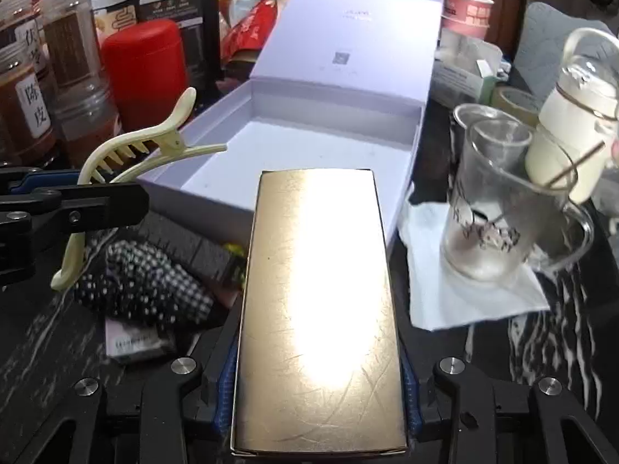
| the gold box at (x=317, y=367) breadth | 4.5 cm |
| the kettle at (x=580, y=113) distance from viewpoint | 25.0 cm |
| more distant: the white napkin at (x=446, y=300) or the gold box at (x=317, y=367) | the white napkin |
